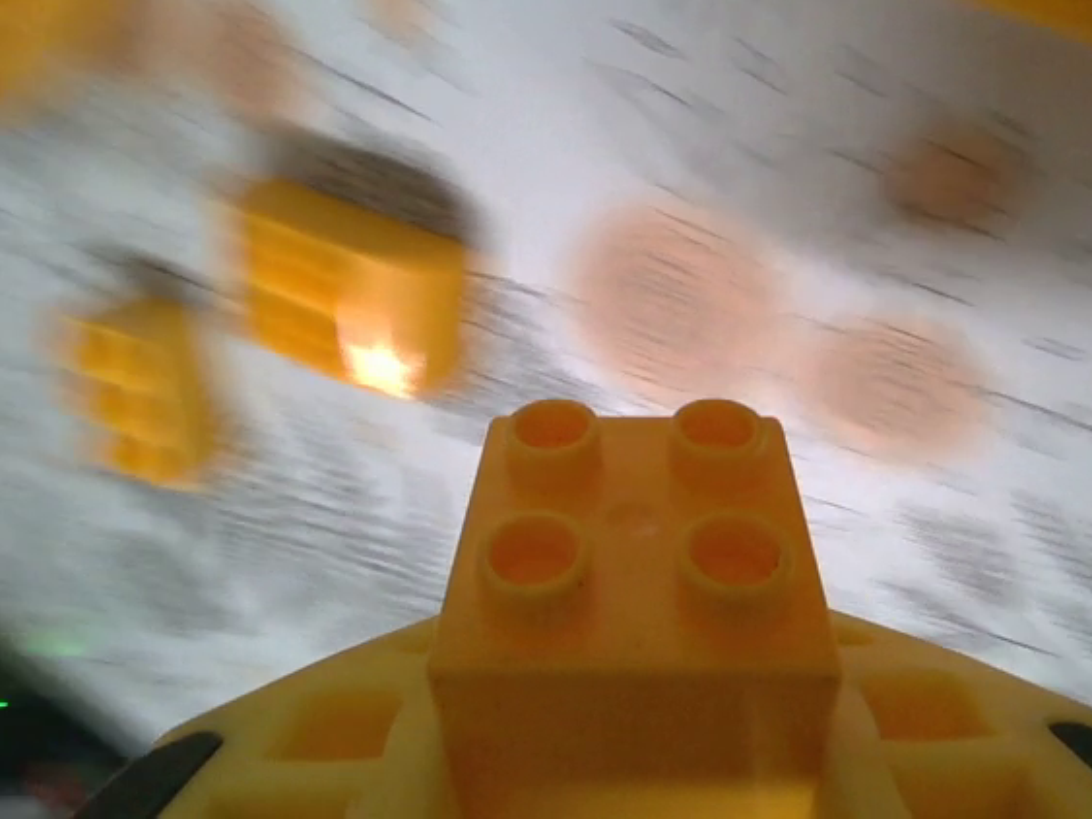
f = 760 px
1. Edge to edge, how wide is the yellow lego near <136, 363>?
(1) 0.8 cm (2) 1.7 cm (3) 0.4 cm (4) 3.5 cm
4
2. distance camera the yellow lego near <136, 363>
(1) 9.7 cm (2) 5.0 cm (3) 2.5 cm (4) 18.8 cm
4
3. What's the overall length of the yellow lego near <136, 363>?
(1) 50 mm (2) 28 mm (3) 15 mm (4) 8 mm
1
